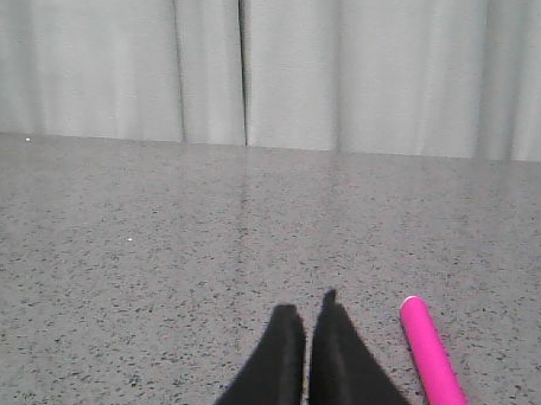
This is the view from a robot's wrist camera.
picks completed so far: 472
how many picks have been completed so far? 472 picks
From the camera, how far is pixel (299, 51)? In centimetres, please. Roughly 63.4 centimetres.
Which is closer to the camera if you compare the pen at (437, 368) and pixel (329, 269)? The pen at (437, 368).
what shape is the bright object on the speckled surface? a long thin cylinder
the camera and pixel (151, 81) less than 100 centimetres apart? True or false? True.
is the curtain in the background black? no, the curtain at the back is white or light grey.
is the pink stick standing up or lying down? it's lying down on the surface.
